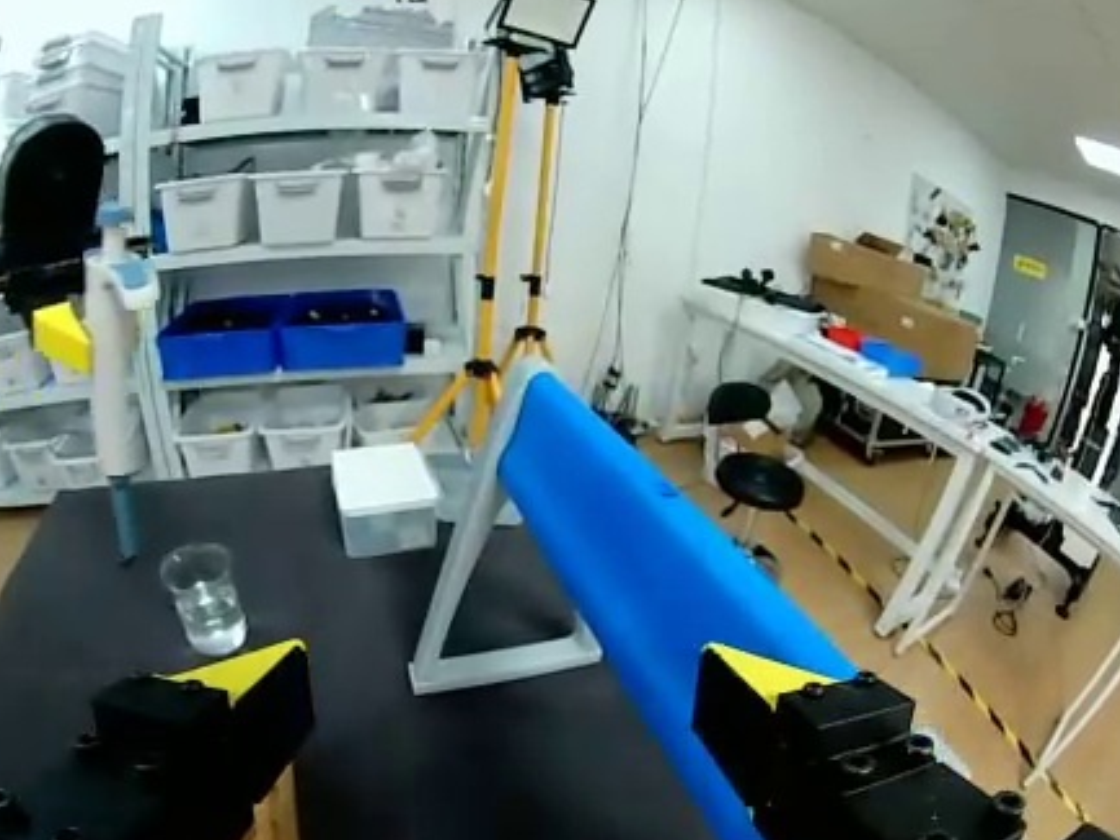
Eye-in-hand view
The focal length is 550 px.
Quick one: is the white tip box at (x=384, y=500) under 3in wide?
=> No
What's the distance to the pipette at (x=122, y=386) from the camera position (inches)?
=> The pipette at (x=122, y=386) sits about 8.5in away.
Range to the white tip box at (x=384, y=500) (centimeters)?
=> Its depth is about 55.0cm.
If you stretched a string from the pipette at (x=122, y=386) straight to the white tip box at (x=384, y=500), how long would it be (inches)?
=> 13.7in or so.
